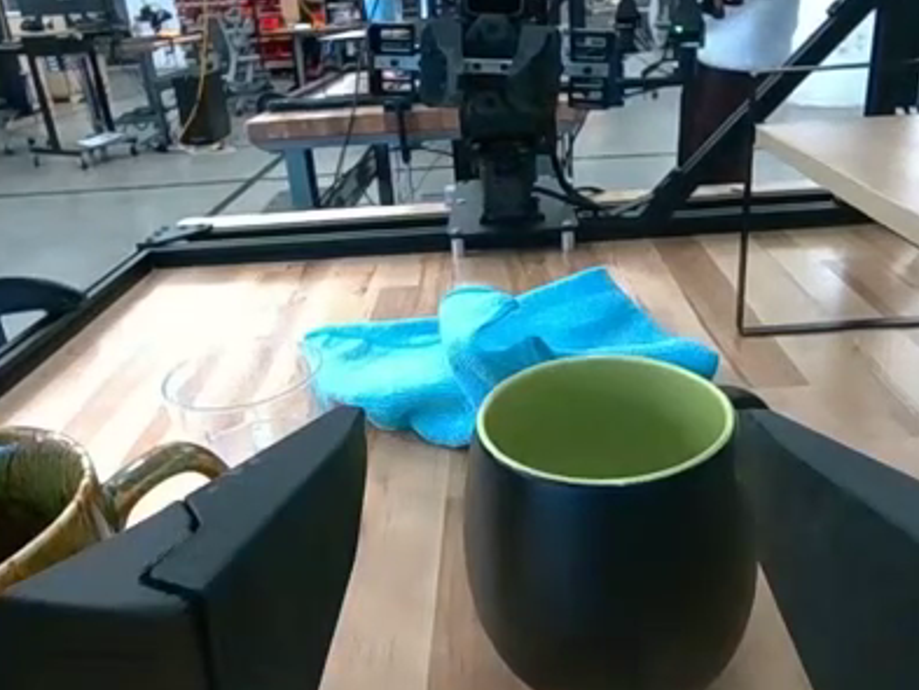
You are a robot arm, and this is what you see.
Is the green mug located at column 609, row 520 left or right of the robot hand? right
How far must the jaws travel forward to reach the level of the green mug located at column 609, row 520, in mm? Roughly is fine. 88
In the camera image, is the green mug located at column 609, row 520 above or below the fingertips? below
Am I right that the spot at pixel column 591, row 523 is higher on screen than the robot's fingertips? no
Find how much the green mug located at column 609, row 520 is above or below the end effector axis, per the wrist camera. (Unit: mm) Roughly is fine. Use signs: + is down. 74
